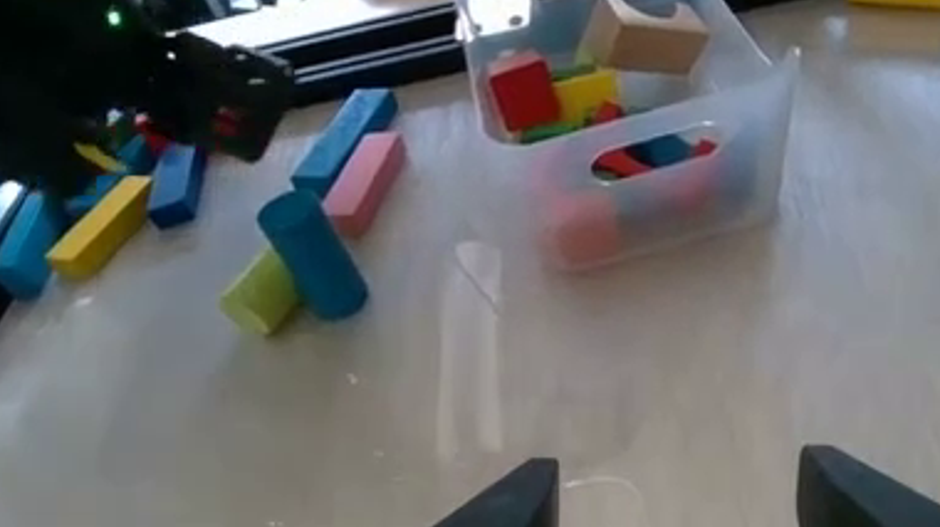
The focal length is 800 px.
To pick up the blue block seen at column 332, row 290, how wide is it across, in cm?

2.8

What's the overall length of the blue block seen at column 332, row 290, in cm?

6.5

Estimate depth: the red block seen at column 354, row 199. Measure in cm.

44.0

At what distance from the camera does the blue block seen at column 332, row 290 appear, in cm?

38.9

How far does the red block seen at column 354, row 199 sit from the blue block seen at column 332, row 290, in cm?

7.5

